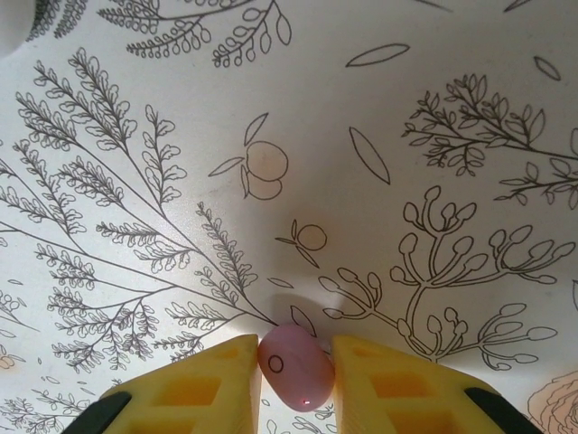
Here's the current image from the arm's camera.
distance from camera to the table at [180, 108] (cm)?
approx. 7.5 centimetres

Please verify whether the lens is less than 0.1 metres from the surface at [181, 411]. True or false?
true

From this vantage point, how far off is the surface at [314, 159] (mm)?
approx. 74 millimetres

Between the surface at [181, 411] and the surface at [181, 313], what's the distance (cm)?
approx. 4.5 centimetres

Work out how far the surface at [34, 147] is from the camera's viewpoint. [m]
approx. 0.086 metres

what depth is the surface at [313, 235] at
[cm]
approx. 8.2 centimetres

